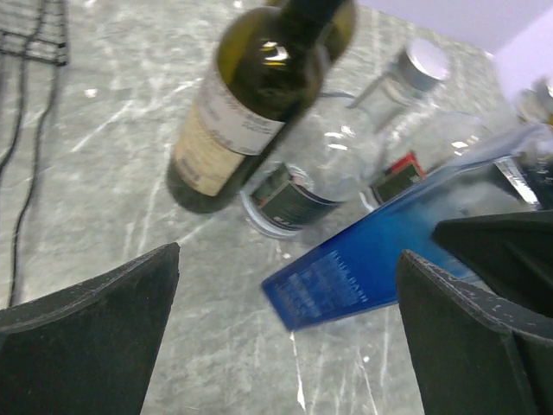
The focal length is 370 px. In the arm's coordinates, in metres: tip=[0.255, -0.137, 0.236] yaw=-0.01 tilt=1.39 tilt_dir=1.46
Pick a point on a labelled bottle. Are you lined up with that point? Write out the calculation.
Labelled bottle: at (263, 81)
Going straight down, the gripper lands at: (169, 331)
Offset right in the image ~ -0.005 m, ignoring height (the point only appears right of the landing spot because of the viewpoint)
Offset up in the image ~ 0.114 m
Image right, in the arm's axes = (cos(yaw), sin(yaw)) = (cos(-0.01), sin(-0.01)) = (1.000, -0.010)
Image up, in the arm's axes = (-sin(yaw), cos(yaw)) = (0.010, 1.000)
Move = offset right * image right + offset up * image up = -0.005 * (1.000, -0.010) + 0.114 * (0.010, 1.000) = (-0.004, 0.114) m
New position = tip + move = (0.255, -0.137) + (-0.004, 0.114) = (0.251, -0.023) m
Distance to move = sqrt((-0.004)**2 + 0.114**2) = 0.114 m
Lined up (within 0.02 m)? 0.114 >= 0.02, so no
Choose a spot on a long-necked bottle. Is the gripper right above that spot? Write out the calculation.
Long-necked bottle: at (326, 164)
Going straight down, the gripper lands at: (169, 331)
Offset right in the image ~ 0.076 m
Offset up in the image ~ 0.117 m
Image right, in the arm's axes = (cos(yaw), sin(yaw)) = (cos(-0.01), sin(-0.01)) = (1.000, -0.010)
Image up, in the arm's axes = (-sin(yaw), cos(yaw)) = (0.010, 1.000)
Move = offset right * image right + offset up * image up = 0.076 * (1.000, -0.010) + 0.117 * (0.010, 1.000) = (0.077, 0.116) m
New position = tip + move = (0.255, -0.137) + (0.077, 0.116) = (0.332, -0.021) m
Distance to move = sqrt(0.077**2 + 0.116**2) = 0.139 m
Lined up (within 0.02 m)? 0.139 >= 0.02, so no
